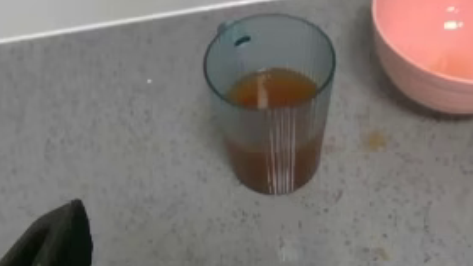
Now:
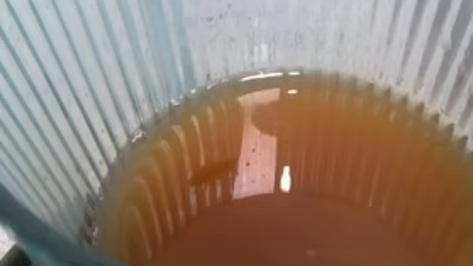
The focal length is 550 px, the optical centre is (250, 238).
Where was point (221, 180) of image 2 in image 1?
[251, 102]
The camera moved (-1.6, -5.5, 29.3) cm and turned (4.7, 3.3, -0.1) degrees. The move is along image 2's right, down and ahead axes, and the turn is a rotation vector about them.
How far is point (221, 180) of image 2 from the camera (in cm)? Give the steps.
Same point in image 1: (251, 102)
Lens distortion: small
With the camera's turn undone = (251, 102) rotated by (-4.7, -3.3, 0.1) degrees = (220, 149)
Parallax in y = 149 - 180 = -31 px
Pixels from centre = 149 - 238 = -89 px
Depth = (focal length * move down - pixels from centre * move ahead) / parallax = (550 * (-5.5) - (-89) * 29.3) / (-31) = (-3025 - (-2607.7)) / (-31) = -417.3 / (-31) = 13.5 cm
